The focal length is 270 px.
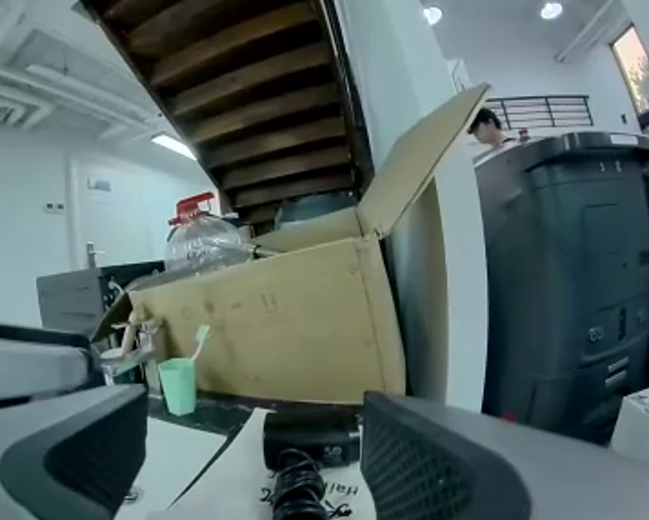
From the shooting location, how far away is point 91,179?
2126 millimetres

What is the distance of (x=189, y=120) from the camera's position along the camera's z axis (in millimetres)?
1782

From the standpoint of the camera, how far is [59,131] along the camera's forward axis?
1701mm

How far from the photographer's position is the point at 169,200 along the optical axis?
3413 millimetres

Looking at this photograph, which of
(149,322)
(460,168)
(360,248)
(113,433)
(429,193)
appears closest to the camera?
(113,433)

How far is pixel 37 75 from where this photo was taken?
39.32 inches

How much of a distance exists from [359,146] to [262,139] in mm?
774

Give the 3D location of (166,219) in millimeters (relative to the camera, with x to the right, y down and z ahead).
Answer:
(-2147, -578, 3312)

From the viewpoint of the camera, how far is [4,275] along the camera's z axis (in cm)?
119.4

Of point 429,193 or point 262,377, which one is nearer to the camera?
point 262,377

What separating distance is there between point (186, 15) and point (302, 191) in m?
1.668

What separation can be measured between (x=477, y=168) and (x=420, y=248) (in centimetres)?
29.9

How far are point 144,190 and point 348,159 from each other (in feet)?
8.436

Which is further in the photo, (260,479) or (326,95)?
(326,95)

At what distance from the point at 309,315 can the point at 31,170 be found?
9.213 feet

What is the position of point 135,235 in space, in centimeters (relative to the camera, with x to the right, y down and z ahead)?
(-222.1, -29.9, 273.0)

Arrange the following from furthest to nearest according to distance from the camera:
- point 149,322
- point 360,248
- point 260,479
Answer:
point 149,322 → point 360,248 → point 260,479

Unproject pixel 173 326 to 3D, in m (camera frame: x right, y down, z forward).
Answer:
(-0.299, 0.139, 0.487)

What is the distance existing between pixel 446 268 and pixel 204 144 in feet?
6.793

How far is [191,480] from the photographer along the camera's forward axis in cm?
26.4

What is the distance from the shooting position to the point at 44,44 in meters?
0.929

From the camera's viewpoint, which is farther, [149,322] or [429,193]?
[429,193]

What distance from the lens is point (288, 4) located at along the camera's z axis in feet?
4.017
